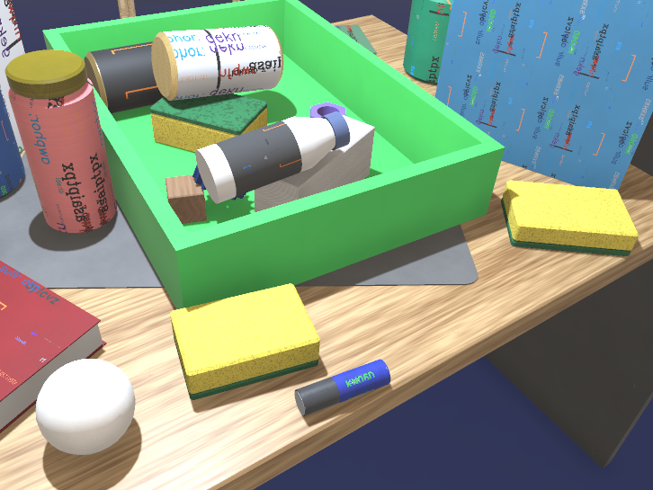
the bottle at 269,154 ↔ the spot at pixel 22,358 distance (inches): 8.9
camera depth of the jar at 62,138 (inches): 18.9
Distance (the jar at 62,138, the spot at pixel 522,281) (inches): 15.2
